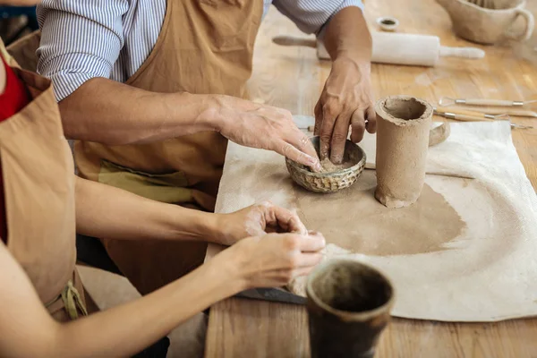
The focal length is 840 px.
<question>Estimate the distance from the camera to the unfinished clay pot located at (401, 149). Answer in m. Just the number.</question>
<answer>1.19</answer>
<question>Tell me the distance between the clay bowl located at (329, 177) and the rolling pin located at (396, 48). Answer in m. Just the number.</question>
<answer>0.57</answer>
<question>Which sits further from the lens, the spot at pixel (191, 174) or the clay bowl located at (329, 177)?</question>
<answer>spot at pixel (191, 174)</answer>
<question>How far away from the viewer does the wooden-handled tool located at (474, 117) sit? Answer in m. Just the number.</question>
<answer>1.50</answer>
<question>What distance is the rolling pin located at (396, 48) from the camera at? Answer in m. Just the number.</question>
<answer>1.71</answer>
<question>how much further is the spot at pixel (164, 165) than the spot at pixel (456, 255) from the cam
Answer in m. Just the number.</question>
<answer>0.33</answer>
